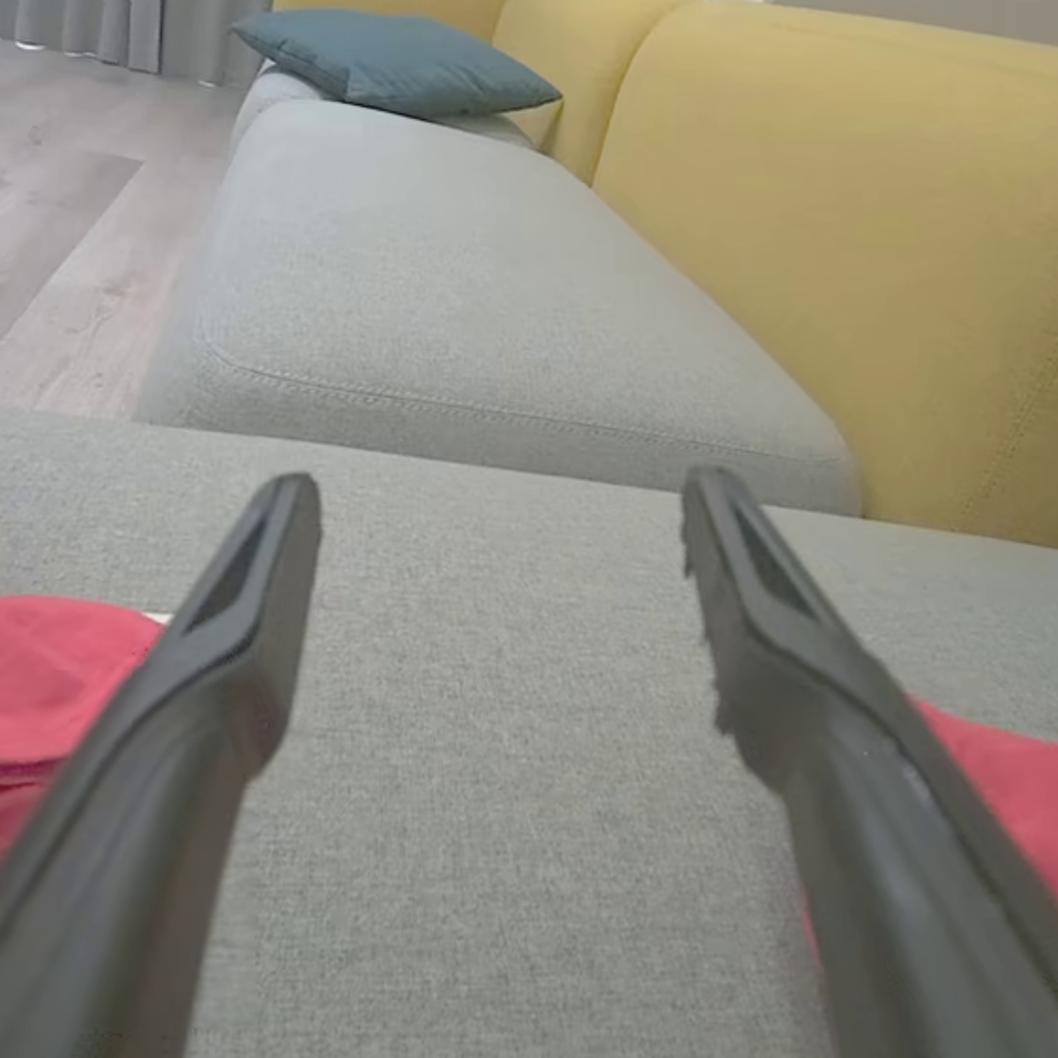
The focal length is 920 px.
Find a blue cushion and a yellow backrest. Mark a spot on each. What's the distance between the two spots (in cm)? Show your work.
Blue cushion: pixel (396, 65), depth ≈ 164.3 cm
Yellow backrest: pixel (1051, 249), depth ≈ 66.3 cm
Difference across the image ≈ 77.6 cm
Depth difference = 164.3 - 66.3 = 98.0 cm
Straight-line distance = sqrt(difference across the image^2 + depth difference^2) = sqrt(77.6^2 + 98.0^2) = 125.0 cm
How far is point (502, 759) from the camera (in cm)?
28.9
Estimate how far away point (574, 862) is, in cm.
26.1
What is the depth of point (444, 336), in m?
0.688
